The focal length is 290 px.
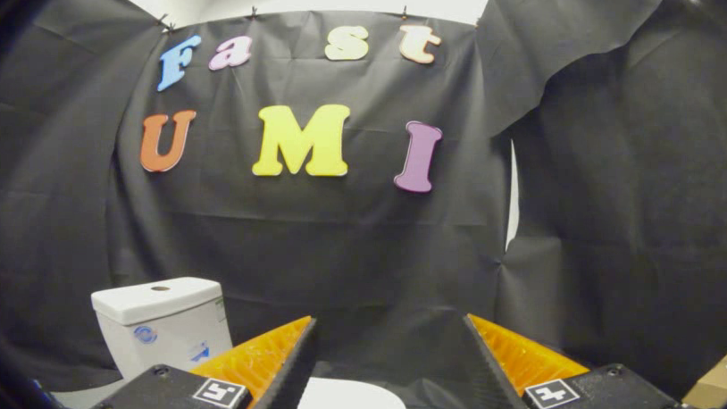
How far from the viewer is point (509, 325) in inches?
29.43

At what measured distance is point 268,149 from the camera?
3.628ft

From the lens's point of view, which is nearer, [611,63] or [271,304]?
[611,63]

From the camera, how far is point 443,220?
1086 millimetres

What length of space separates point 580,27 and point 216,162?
1.356 meters

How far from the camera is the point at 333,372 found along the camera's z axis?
3.666 ft

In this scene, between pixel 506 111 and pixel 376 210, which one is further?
pixel 376 210

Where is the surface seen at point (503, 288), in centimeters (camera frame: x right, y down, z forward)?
(46.9, 33.1, 85.7)

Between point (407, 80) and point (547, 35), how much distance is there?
2.219 feet

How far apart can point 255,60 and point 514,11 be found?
3.622 ft

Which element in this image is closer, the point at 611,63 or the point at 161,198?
the point at 611,63

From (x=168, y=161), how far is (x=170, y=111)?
293mm

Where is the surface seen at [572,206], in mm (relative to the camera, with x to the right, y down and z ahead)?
(501, 4, 564)

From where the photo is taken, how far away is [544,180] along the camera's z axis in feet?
2.310

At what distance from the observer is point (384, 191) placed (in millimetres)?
1110

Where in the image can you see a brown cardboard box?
[722, 383]

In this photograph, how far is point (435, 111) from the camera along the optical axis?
43.23 inches

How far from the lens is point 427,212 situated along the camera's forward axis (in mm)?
1110
